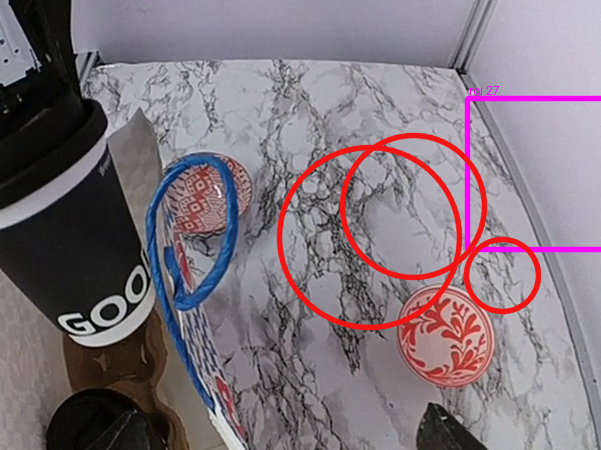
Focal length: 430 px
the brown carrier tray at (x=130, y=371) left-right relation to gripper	Left.
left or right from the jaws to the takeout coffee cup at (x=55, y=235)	Left.
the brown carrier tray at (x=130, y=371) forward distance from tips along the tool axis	24.4 cm.
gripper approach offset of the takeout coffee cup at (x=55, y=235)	7.7 cm.
